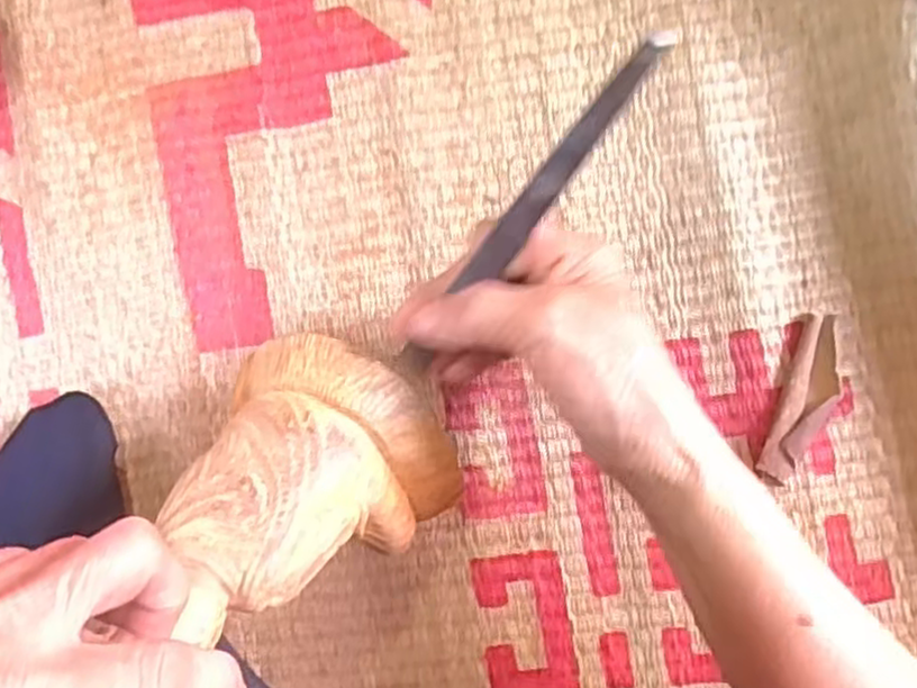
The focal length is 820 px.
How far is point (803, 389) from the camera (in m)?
0.38
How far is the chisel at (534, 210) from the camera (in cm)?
31.1
